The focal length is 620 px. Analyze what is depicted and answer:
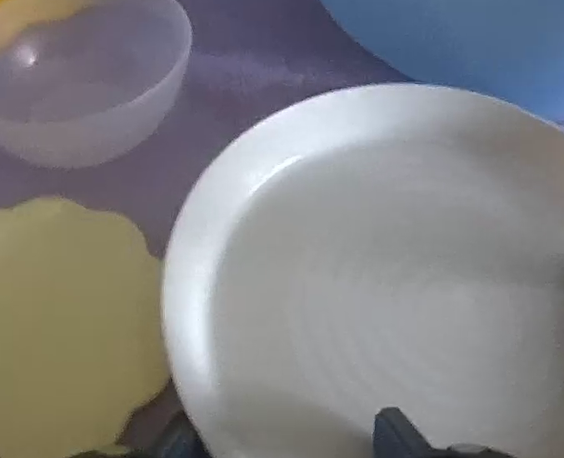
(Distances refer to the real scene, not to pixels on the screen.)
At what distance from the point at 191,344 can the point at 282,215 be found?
0.184ft

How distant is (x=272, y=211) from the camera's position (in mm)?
208

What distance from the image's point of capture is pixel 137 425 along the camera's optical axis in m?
0.170

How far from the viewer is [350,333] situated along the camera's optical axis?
186mm

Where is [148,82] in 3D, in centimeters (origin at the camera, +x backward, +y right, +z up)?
(-25.7, -5.7, 6.3)

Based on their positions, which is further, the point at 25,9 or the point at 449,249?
the point at 25,9

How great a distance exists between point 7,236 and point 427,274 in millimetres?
145

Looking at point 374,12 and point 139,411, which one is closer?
point 139,411

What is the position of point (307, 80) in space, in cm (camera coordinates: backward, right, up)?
(-26.8, 1.1, 6.6)

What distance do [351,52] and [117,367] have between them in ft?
0.601

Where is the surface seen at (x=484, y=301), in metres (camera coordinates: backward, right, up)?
(-0.194, 0.066, -0.023)

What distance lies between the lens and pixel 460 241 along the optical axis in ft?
0.676

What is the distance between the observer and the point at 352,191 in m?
0.214

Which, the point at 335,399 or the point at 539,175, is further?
the point at 539,175

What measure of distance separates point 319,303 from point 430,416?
0.160 ft

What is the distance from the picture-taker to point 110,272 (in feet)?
0.652

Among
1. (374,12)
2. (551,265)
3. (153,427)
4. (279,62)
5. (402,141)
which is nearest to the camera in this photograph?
(153,427)

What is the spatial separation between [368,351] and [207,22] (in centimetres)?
18.8

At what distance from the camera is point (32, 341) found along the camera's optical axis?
0.183 metres

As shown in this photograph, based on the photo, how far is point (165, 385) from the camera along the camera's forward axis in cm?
17.6

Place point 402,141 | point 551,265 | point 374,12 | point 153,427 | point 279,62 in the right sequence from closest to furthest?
point 153,427 < point 551,265 < point 402,141 < point 374,12 < point 279,62

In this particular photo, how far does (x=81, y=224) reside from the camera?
20.9 centimetres

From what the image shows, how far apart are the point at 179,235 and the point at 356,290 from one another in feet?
0.191
